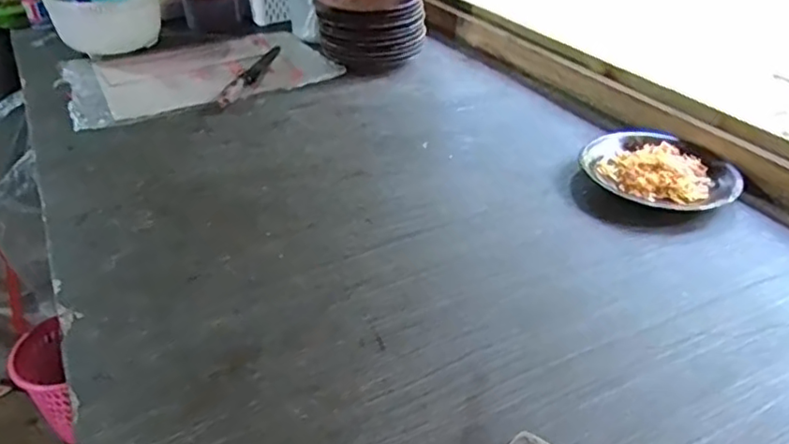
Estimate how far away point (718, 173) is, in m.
0.774
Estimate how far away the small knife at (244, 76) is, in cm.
107.4
